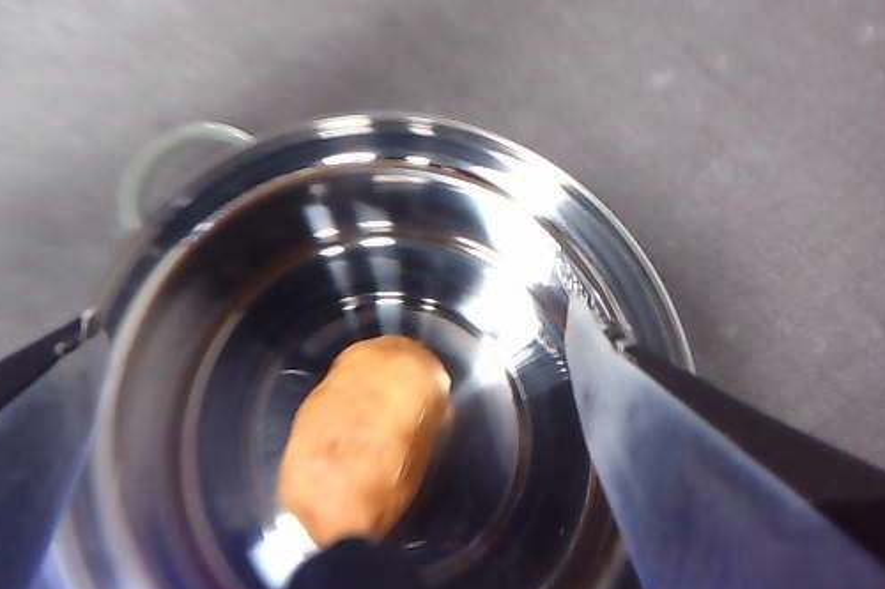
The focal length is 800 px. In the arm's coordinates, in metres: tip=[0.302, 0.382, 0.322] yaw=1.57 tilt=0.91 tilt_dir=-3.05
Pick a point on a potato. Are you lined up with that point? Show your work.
Potato: at (363, 439)
Where the gripper would land, going straight down: (396, 519)
Error right in the image ≈ -0.011 m
Error up in the image ≈ 0.027 m
Image right, in the arm's axes = (cos(yaw), sin(yaw)) = (cos(1.57), sin(1.57)) = (0.001, 1.000)
Image up, in the arm's axes = (-sin(yaw), cos(yaw)) = (-1.000, 0.001)
Move = error right × image right + error up × image up = -0.011 × (0.001, 1.000) + 0.027 × (-1.000, 0.001) = (-0.027, -0.011) m
Goal = tip + move = (0.302, 0.382) + (-0.027, -0.011) = (0.275, 0.371) m
Distance to move = √((-0.027)² + (-0.011)²) = 0.029 m
Lined up (within 0.02 m)? 0.029 ≥ 0.02, so no
